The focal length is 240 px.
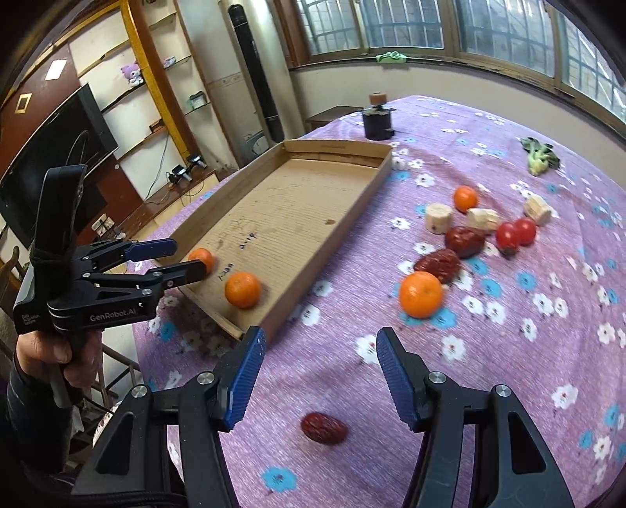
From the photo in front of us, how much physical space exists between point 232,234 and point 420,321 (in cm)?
24.5

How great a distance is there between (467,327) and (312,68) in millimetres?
2109

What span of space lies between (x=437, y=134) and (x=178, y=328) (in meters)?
0.537

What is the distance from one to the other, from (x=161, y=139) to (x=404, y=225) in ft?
6.999

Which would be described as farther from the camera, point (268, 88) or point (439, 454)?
point (268, 88)

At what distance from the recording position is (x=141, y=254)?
0.193 metres

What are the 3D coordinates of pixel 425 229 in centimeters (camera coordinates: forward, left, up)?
(24.0, -11.5, 4.2)

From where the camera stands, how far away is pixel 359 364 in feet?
0.559

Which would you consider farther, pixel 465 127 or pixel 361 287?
pixel 465 127

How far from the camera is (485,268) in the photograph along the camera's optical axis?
19.4 centimetres

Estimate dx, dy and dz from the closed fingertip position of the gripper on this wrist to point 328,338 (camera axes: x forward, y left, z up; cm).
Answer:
(6.0, -0.6, -2.0)

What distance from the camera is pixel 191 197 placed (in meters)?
1.583

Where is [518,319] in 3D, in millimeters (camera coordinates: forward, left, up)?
(153, -174, -44)

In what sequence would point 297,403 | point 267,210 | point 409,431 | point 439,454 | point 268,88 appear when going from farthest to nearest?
point 268,88 → point 267,210 → point 297,403 → point 409,431 → point 439,454

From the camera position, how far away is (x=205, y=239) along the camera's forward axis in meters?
0.312

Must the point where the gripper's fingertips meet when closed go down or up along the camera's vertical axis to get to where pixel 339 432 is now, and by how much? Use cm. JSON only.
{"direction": "down", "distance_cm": 7.0}

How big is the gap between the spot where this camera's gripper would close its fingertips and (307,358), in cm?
6.2

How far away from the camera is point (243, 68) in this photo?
4.408 feet

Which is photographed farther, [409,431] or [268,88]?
[268,88]

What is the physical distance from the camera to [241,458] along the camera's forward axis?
13.5 centimetres

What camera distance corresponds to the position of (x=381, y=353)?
0.110 meters

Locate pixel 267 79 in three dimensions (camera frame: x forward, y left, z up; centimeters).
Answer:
(140.5, 39.4, 145.8)

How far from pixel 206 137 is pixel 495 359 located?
7.430 feet

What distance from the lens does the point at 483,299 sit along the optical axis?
0.579 feet

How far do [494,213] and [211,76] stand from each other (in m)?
2.220

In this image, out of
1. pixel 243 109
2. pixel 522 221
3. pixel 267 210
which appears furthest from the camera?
pixel 243 109

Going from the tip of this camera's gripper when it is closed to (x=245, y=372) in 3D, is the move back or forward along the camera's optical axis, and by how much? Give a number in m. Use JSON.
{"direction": "back", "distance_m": 0.045}
